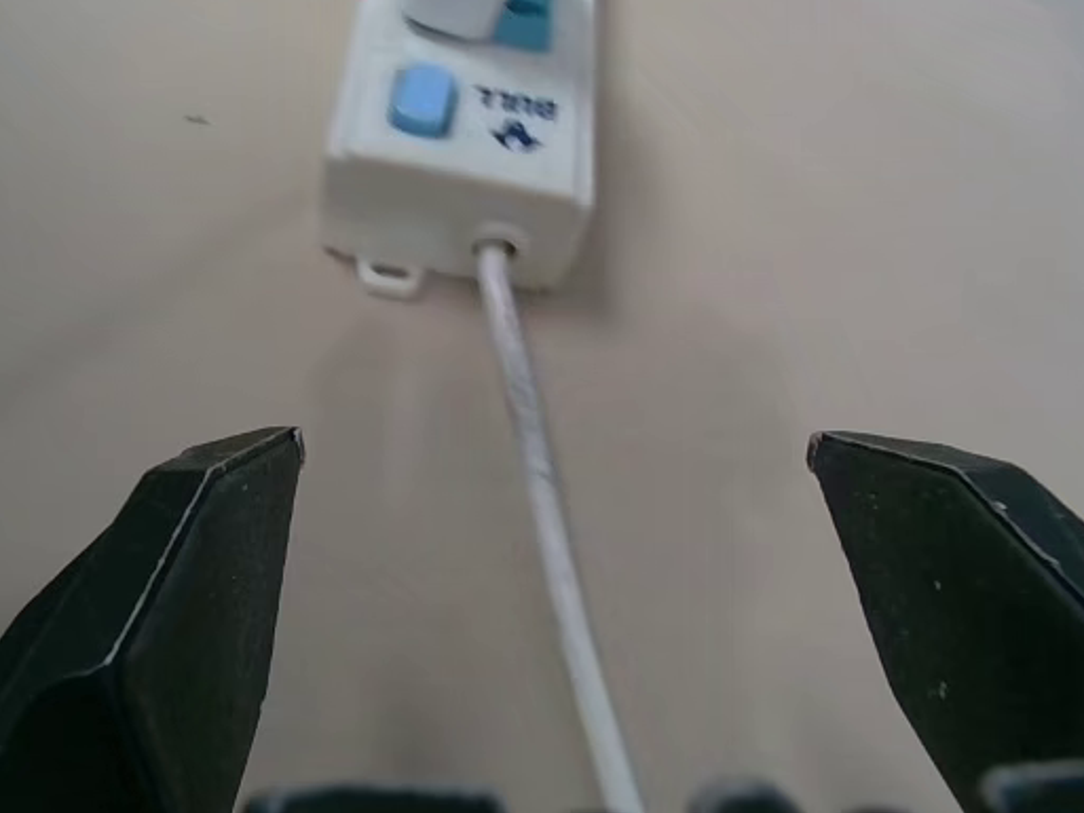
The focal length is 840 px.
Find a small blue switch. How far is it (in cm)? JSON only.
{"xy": [421, 96], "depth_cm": 17.8}
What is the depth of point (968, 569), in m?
0.073
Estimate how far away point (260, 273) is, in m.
0.196
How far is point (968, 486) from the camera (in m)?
0.072
